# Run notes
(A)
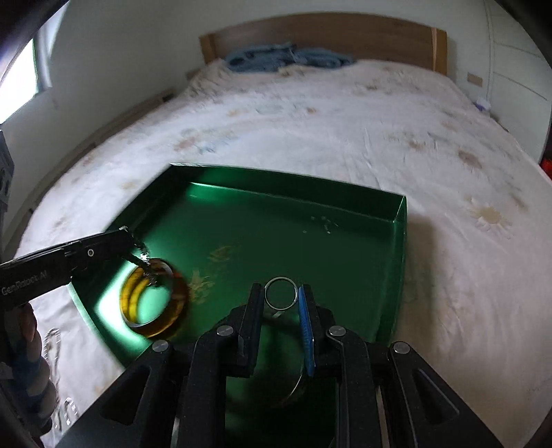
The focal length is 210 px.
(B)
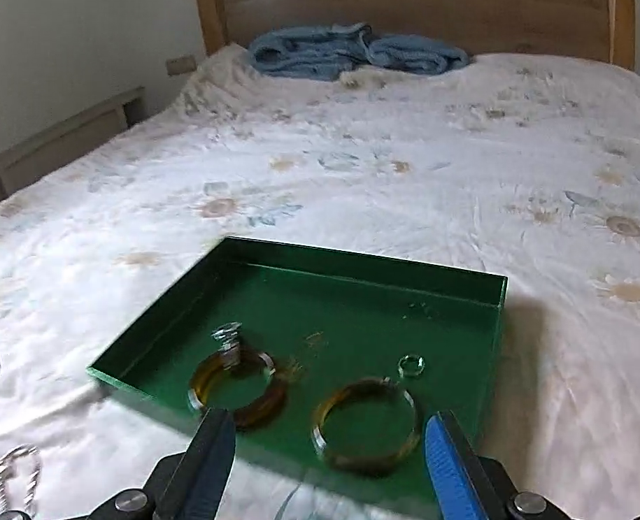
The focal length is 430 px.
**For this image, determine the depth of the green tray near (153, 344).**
38.0 cm

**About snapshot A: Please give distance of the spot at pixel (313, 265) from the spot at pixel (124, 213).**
23.4 cm

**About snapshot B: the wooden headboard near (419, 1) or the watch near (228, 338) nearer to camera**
The watch

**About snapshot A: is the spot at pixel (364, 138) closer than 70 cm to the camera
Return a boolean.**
True

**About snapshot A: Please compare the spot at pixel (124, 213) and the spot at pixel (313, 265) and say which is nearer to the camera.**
The spot at pixel (313, 265)

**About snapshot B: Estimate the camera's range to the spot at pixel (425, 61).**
131.2 cm

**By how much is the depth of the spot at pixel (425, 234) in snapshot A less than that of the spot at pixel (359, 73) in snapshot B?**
119.1 cm

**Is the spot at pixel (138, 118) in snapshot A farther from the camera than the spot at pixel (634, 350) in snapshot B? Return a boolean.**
True

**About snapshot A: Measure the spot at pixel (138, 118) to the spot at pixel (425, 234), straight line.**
193.4 cm

